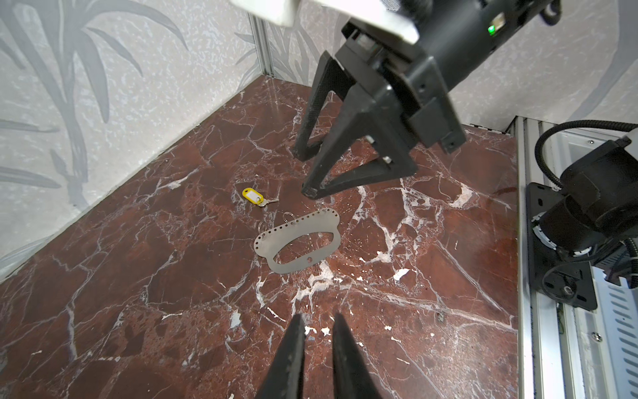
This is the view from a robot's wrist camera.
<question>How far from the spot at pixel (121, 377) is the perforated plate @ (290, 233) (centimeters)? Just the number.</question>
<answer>26.8</answer>
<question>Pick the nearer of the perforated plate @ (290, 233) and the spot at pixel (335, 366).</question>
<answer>spot at pixel (335, 366)</answer>
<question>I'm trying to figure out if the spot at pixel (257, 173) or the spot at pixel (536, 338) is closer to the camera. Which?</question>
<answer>spot at pixel (536, 338)</answer>
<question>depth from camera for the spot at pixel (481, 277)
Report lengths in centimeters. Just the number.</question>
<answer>32.7</answer>
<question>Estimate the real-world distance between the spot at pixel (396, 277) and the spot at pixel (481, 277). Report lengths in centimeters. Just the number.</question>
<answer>12.2</answer>
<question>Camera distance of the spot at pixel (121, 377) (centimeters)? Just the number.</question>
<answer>27.5</answer>
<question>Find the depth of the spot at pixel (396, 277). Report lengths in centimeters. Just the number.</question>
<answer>33.2</answer>
